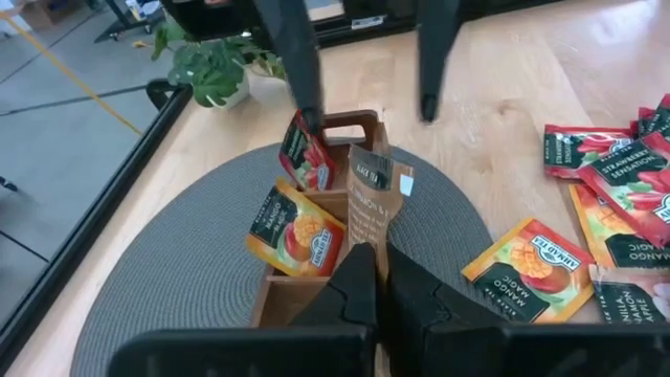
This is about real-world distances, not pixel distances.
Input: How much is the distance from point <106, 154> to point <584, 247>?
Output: About 2.71 m.
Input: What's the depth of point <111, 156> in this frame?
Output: Maybe 2.25 m.
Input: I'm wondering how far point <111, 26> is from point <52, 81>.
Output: I'd say 1.07 m.
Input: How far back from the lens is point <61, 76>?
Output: About 3.64 m.
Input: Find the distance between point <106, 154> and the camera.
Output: About 2.29 m.
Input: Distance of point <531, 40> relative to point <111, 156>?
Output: Looks like 2.54 m.
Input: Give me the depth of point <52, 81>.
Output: I'd say 3.61 m.
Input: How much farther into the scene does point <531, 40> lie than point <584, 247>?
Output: Point <531, 40> sits 0.18 m further back.
